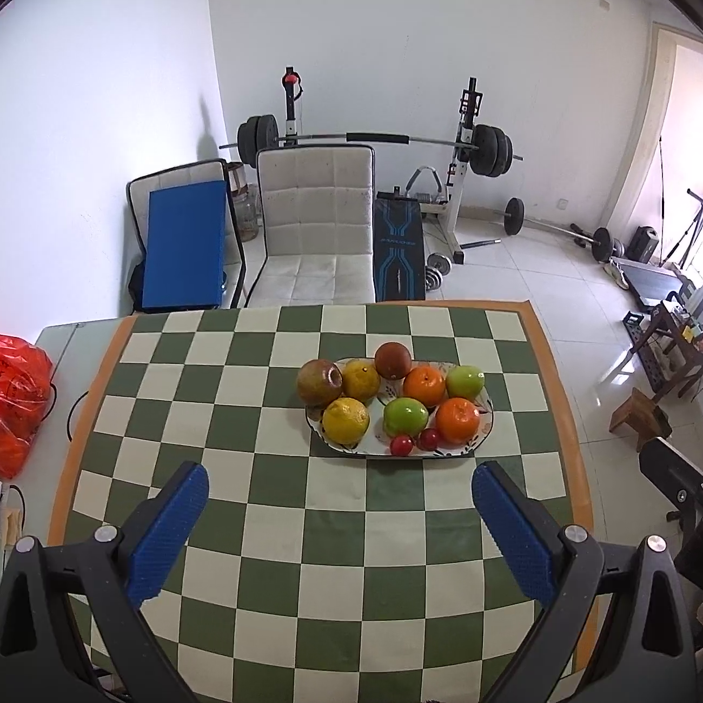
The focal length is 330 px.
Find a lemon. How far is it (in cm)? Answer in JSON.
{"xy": [346, 420], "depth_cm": 41.0}
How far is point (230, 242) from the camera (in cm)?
110.9
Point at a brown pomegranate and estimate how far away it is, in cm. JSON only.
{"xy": [318, 382], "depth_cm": 42.8}
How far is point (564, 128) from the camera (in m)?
1.44
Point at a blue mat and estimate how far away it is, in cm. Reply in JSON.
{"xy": [184, 249], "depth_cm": 96.3}
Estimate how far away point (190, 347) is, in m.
0.56
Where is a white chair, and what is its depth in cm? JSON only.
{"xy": [317, 238], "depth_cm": 114.0}
